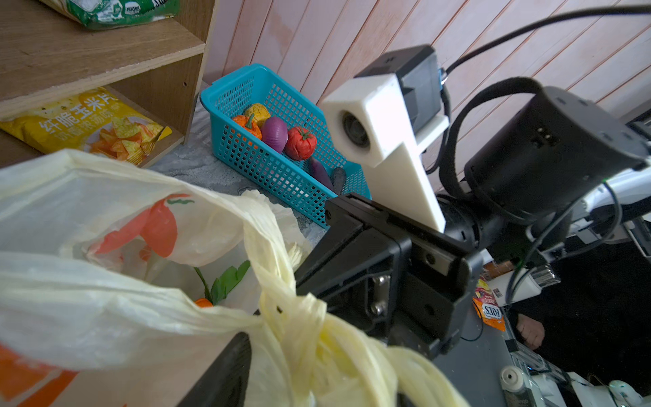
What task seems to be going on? Handling a plastic bag
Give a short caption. A black robot gripper by a pale plastic bag, with a basket of produce and snack packets nearby.
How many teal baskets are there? One
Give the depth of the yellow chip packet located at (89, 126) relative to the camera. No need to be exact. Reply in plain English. 29cm or so.
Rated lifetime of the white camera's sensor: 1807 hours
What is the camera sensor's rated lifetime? 1807 hours
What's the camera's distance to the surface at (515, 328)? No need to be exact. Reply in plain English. The depth is 82cm.
